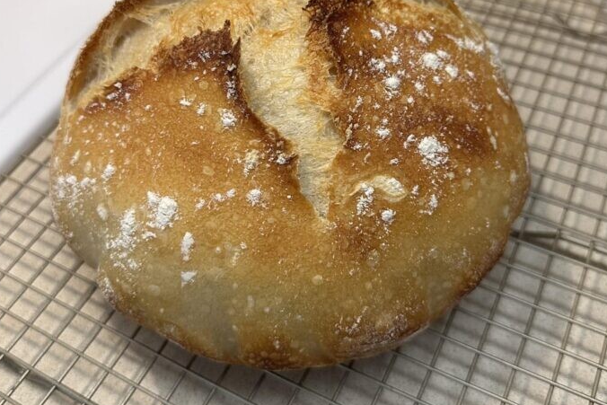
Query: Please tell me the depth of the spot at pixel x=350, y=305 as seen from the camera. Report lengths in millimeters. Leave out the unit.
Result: 406
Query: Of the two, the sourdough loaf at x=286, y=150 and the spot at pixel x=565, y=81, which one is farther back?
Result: spot at pixel x=565, y=81
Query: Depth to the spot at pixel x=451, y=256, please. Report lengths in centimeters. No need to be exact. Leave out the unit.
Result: 42
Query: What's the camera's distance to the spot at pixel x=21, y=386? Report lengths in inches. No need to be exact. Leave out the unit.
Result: 17
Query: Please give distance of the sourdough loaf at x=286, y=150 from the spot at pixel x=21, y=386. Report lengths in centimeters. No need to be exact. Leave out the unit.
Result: 15
